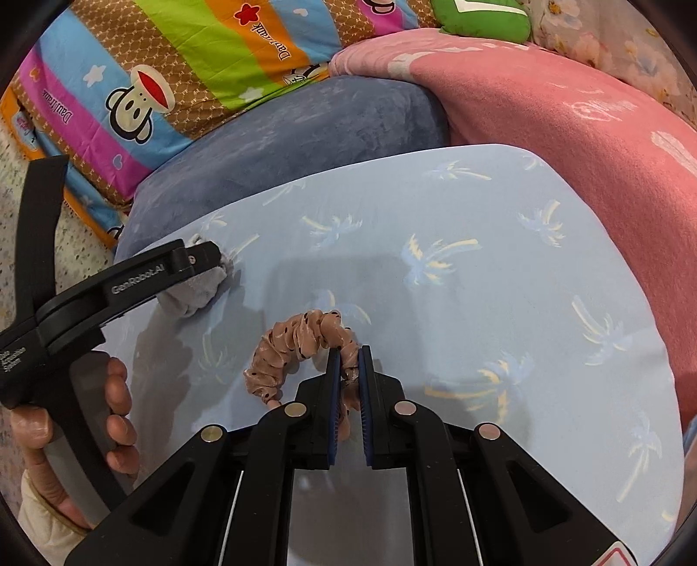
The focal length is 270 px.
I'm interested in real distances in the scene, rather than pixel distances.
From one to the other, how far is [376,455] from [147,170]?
848 millimetres

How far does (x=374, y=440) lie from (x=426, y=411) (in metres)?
0.018

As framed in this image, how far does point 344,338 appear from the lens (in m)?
0.120

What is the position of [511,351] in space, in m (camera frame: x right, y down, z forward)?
(0.084, 0.031, 0.121)

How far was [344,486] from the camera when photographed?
10.7cm

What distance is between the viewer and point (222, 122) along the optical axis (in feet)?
1.914

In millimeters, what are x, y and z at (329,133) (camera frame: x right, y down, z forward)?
(-35, -269, 400)

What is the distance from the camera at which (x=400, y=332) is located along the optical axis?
14.5 cm

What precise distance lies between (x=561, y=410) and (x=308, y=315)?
0.466 ft

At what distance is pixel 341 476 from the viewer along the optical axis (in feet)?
0.361

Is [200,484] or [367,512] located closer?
[200,484]

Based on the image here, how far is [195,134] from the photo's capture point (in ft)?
1.857

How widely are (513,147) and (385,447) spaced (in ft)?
0.957

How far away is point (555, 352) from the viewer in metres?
0.112

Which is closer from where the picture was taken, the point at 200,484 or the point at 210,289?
the point at 200,484

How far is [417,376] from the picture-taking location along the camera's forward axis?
129 millimetres

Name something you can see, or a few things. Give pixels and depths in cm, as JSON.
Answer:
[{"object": "tan spotted scrunchie", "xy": [301, 343], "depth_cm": 12.6}]

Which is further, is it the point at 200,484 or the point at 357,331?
the point at 357,331
